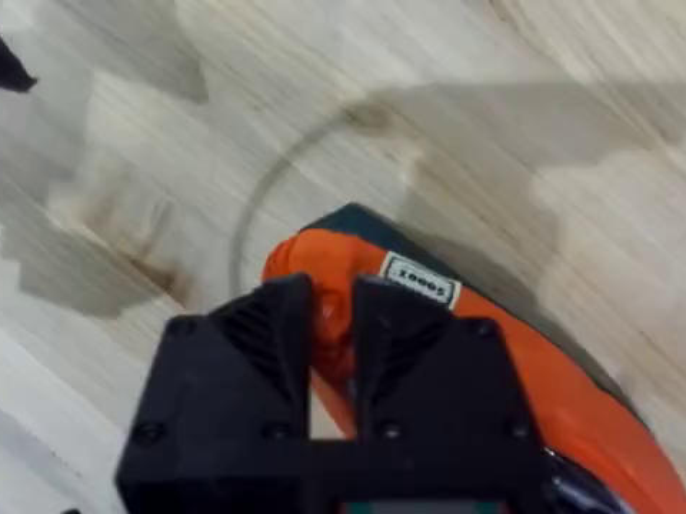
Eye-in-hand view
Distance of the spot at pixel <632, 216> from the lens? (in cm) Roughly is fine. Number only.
27
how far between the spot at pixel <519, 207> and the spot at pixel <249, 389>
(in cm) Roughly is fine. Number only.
20
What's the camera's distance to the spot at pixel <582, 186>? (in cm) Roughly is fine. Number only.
27
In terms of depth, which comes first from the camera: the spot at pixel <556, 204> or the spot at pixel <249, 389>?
spot at pixel <249, 389>
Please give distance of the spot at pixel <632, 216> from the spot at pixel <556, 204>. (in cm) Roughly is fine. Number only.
4
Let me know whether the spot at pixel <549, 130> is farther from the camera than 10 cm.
Yes
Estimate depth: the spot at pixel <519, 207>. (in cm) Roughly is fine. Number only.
27
